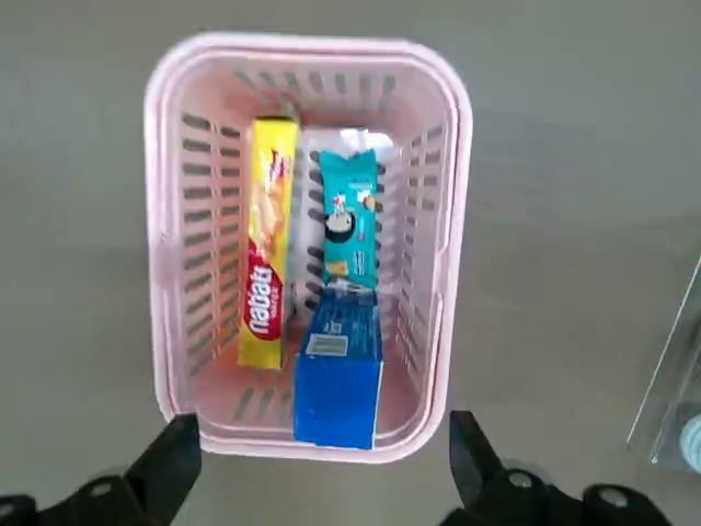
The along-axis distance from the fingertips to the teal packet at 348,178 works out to 0.232 m.
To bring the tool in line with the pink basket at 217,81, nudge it left.
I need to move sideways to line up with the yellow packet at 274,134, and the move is 0.049 m to the left.
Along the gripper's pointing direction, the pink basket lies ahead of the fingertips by 0.149 m.
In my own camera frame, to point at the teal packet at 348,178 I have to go up.
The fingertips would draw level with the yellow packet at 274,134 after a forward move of 0.170 m.
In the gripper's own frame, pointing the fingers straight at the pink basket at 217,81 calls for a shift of 0.083 m to the left and 0.162 m up.
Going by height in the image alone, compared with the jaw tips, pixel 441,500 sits lower.
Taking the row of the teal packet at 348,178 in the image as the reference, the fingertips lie below it.
